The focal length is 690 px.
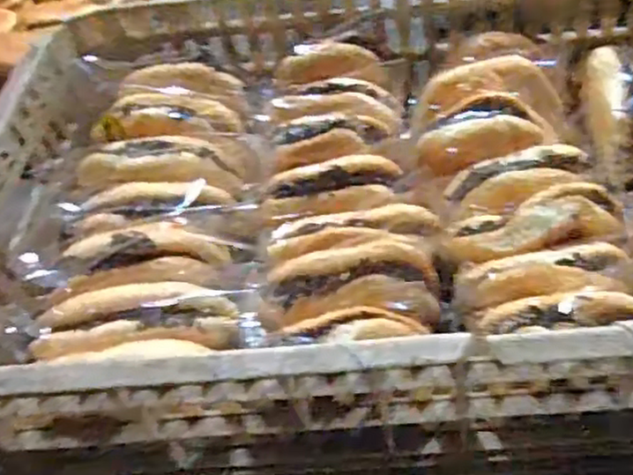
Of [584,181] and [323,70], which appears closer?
[584,181]

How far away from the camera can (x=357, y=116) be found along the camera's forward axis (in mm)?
596

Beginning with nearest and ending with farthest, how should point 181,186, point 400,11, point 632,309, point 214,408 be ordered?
1. point 632,309
2. point 214,408
3. point 181,186
4. point 400,11

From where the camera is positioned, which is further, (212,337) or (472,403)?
(212,337)

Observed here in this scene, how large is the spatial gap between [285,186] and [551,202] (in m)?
0.213

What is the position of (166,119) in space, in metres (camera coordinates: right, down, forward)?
(-0.132, -0.108, 0.655)

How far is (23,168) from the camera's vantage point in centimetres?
60.8

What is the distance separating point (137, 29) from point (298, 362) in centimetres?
42.9

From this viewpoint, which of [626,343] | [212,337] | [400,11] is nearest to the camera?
[626,343]

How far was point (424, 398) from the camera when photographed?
1.424 feet

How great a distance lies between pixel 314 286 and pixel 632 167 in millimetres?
286

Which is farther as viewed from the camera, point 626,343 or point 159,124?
point 159,124

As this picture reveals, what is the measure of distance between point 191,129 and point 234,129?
4.0 centimetres

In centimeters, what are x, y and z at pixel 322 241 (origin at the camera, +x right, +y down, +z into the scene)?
(0.7, 0.2, 51.6)

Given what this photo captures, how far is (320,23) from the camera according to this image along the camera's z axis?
66.6cm

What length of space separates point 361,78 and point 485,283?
250mm

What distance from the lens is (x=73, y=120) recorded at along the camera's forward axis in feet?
2.290

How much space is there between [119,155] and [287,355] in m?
0.294

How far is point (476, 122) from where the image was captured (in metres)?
0.554

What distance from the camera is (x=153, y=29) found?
0.680 metres

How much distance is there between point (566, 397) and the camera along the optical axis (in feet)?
1.352

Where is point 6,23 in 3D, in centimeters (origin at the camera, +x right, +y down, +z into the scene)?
(-73.4, -52.0, 180.1)

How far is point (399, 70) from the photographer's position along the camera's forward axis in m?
0.627
